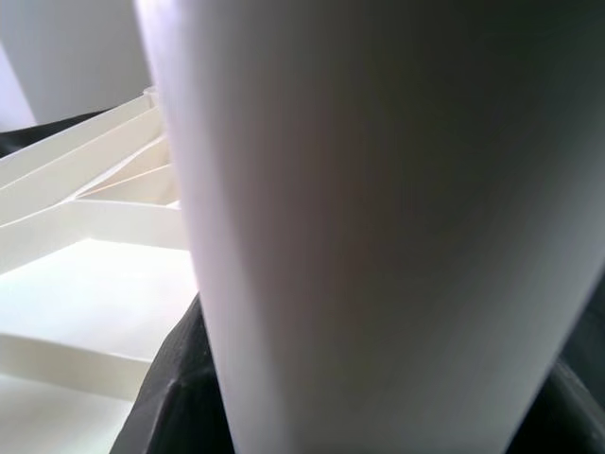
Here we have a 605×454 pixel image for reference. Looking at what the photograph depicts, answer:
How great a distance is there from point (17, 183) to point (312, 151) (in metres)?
0.354

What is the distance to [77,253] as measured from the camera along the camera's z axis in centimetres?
25.8

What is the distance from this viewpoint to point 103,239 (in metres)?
0.270

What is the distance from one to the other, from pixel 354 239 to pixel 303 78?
19 mm

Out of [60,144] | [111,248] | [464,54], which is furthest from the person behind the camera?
[60,144]

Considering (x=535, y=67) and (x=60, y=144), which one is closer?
(x=535, y=67)

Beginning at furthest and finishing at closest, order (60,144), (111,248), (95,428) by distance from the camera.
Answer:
(60,144) > (111,248) > (95,428)

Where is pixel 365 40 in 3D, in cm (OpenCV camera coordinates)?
(0.6, -1.7, 3.7)

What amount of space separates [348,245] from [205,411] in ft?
0.125

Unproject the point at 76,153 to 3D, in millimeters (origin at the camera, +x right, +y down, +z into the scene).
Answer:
(-218, -65, 365)

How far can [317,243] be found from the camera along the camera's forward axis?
4.6cm

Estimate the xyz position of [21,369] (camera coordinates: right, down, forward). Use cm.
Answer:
(-13.1, 6.9, 17.6)

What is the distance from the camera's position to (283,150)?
42 mm

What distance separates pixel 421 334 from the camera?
51mm

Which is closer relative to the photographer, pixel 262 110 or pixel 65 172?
pixel 262 110

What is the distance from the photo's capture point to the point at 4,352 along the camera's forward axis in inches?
7.24

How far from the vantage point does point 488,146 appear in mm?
40

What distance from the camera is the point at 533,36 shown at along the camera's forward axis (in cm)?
3.6

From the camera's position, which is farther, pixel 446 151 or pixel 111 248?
pixel 111 248

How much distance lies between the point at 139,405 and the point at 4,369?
169 millimetres

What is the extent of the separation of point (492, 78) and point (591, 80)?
0.035 ft

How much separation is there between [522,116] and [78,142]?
430 millimetres

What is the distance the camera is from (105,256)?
0.835 feet
